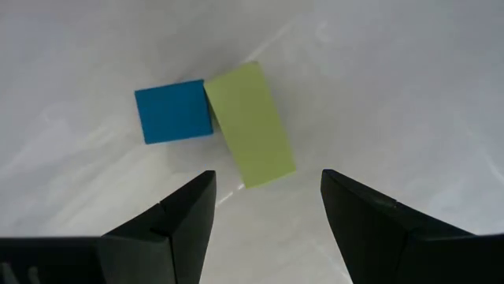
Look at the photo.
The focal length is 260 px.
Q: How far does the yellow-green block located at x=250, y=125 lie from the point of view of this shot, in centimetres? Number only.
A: 13.1
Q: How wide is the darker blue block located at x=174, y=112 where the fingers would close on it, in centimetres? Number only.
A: 3.7
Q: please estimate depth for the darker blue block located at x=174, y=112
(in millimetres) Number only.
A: 132
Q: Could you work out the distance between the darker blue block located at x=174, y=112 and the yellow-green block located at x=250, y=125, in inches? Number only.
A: 1.6
